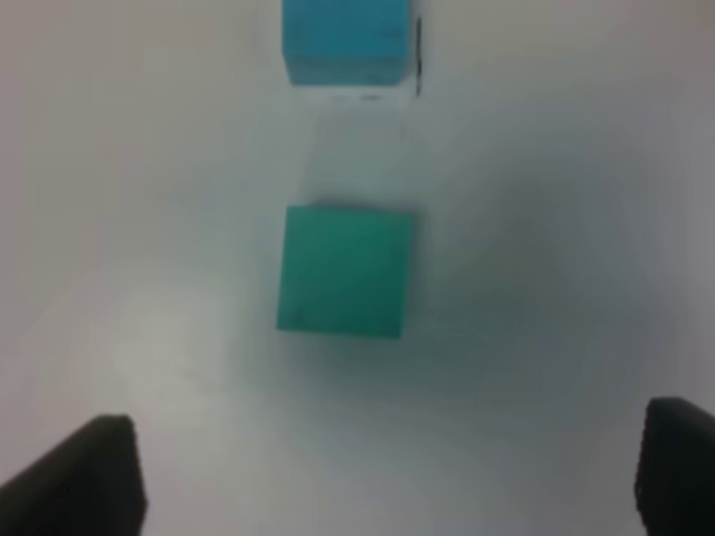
Q: Which of the blue cube at (339, 41) or the teal block at (346, 257) survives longer if the picture is cropped upward from its bottom?
A: the blue cube
Q: If a horizontal line swept down the image from its top edge, which would it touch first, the teal block at (346, 257) or the blue cube at (339, 41)?
A: the blue cube
